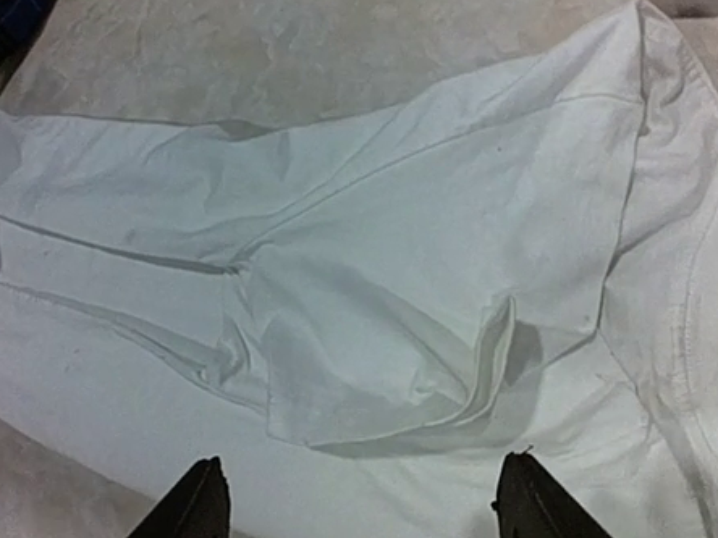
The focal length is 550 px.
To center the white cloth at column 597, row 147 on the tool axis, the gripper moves 0.117 m to the right and 0.007 m up.
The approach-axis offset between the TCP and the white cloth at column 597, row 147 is 0.175 m.
